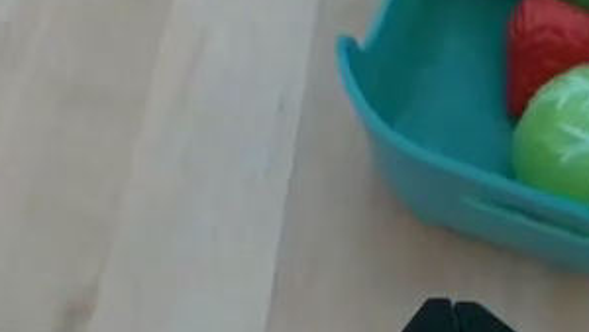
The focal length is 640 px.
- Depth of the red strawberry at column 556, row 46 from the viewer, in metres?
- 0.162 m
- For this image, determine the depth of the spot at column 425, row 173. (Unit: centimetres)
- 13.6 cm
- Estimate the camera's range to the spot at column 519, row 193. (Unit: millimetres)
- 124 mm
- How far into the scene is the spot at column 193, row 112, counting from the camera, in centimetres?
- 19.5 cm
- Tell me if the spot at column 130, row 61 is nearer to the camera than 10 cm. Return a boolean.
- false
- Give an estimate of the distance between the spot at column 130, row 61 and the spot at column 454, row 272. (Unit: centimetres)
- 11.5 cm
